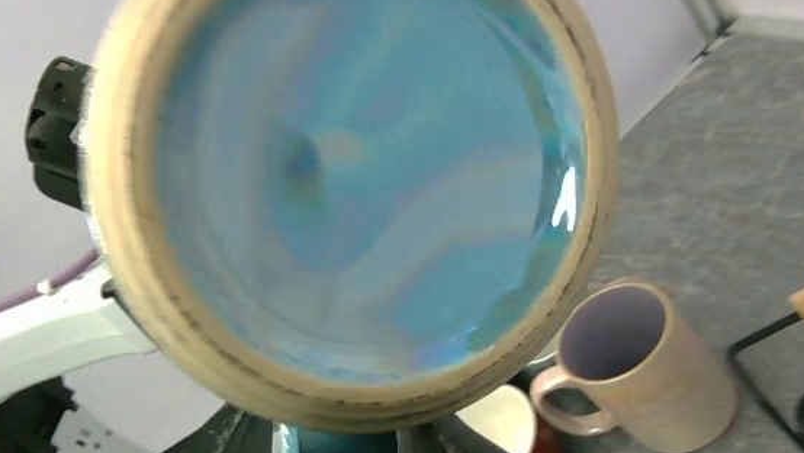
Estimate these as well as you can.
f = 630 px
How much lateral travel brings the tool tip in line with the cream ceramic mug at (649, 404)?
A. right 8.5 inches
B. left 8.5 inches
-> A
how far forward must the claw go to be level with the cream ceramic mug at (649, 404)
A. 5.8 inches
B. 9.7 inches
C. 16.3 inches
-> A
